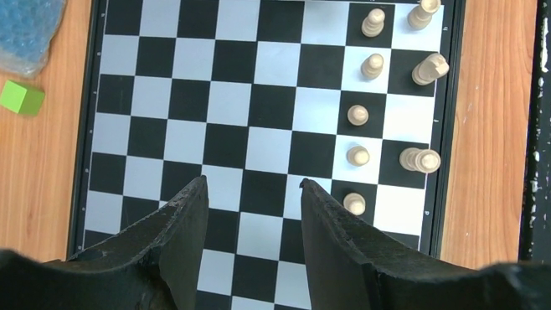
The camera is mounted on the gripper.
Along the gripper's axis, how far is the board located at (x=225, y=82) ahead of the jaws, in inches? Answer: 5.9 inches
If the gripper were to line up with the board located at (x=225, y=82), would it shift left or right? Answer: left
